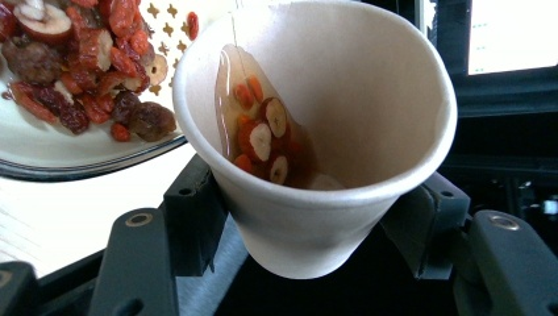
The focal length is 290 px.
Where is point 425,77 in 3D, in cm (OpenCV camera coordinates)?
(3.7, -2.0, 7.2)

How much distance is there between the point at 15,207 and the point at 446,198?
0.241 m

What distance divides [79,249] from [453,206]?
249 millimetres

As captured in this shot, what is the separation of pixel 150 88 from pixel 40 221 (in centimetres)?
13.7

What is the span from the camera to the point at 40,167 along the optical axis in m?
0.088

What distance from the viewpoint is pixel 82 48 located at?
0.335ft

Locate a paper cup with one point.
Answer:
(316,132)

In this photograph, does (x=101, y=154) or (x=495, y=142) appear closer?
(x=101, y=154)

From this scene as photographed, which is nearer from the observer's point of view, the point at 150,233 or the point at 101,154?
the point at 150,233

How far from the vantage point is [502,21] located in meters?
1.366

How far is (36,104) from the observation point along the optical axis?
0.339ft

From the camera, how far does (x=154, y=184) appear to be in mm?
267

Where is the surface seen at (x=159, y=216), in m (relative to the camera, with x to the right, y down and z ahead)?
(-0.028, 0.014, 0.069)

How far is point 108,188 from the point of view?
232 millimetres

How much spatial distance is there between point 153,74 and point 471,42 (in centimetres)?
177.2

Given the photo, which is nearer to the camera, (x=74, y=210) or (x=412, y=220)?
(x=412, y=220)

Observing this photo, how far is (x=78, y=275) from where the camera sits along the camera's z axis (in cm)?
6.3

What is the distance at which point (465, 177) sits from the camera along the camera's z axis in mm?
1082
